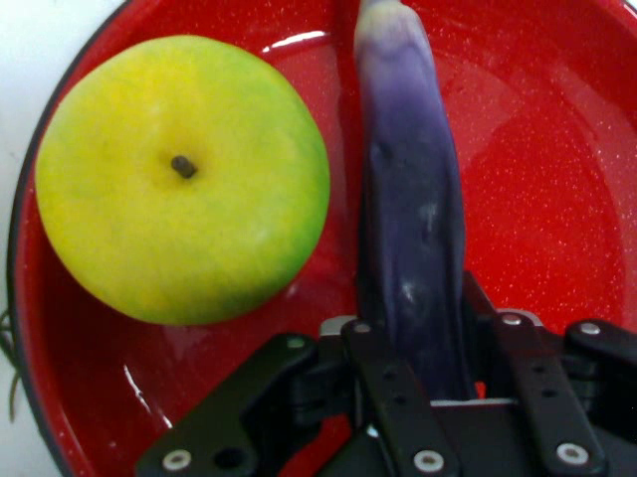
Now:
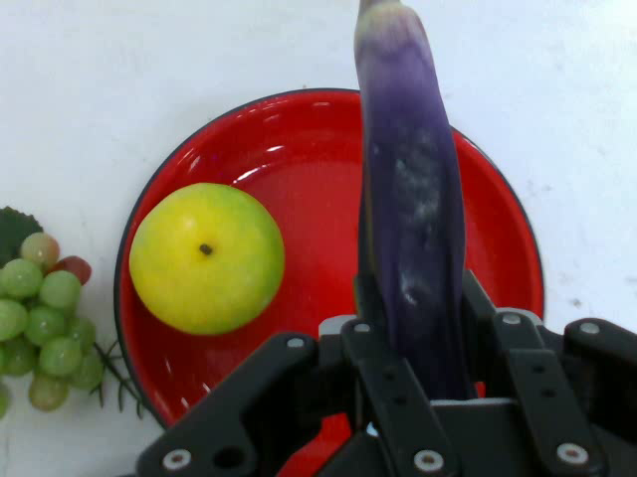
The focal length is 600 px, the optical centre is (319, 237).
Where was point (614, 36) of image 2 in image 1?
out of view
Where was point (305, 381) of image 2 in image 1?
moved
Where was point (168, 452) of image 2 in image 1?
on the gripper
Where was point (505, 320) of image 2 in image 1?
on the gripper
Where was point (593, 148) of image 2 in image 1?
out of view
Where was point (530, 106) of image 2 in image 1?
out of view
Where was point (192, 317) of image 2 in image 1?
[141, 295]
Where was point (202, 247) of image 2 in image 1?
[177, 163]
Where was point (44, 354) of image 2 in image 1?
out of view
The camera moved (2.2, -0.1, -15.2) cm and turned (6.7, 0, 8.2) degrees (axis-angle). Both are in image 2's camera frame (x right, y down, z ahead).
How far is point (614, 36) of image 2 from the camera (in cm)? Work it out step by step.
Match in image 1: out of view, so can't triangulate
Estimated depth ~ 43.9 cm
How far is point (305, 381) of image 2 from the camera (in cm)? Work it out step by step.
Match in image 1: it moved, so can't triangulate
Estimated depth ~ 13.9 cm
